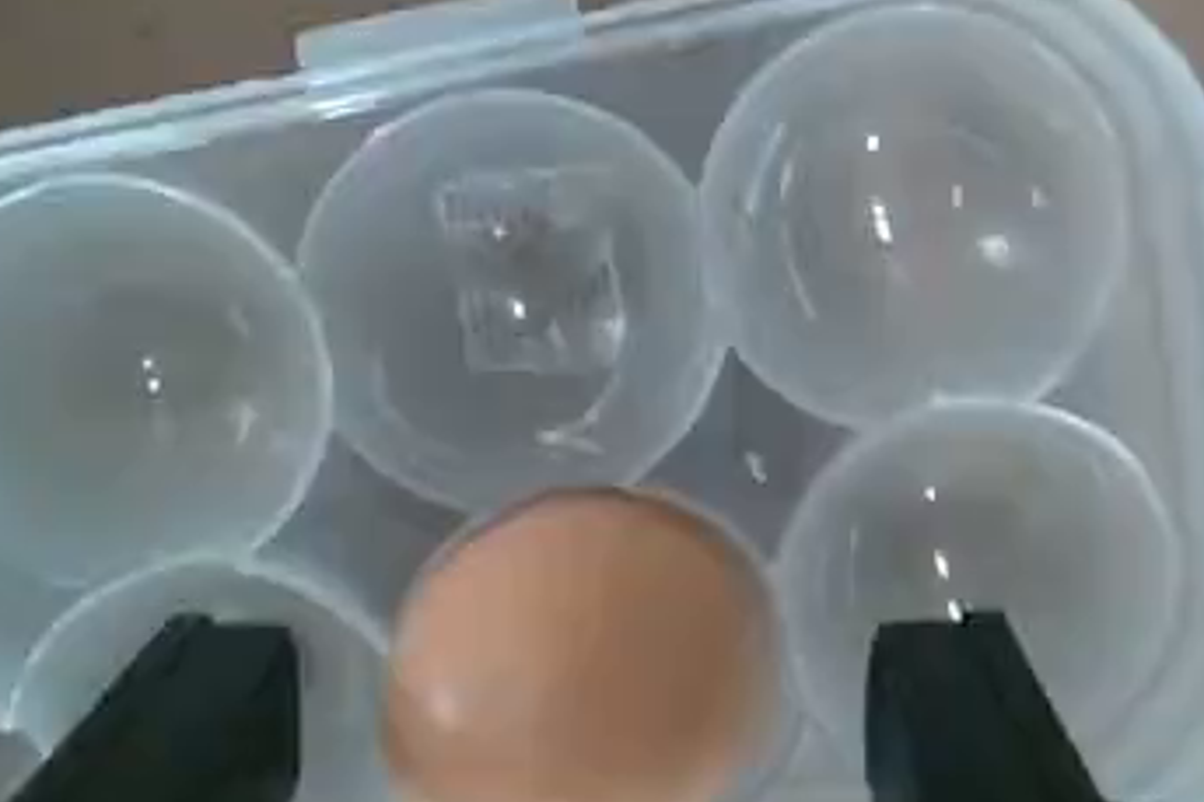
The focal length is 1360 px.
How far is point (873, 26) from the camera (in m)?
0.154
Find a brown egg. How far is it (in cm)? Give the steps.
Pixel: (579, 698)
Opposite edges: (386, 695), (775, 695)
Size in the image = 775 - 386 = 389 px
Real size ≈ 4.5 cm
Distance from the camera = focal length · real size / size in the image = 1360 · 4.5 / 389 = 15.7 cm
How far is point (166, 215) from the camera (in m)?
0.156
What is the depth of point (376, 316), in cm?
16.3
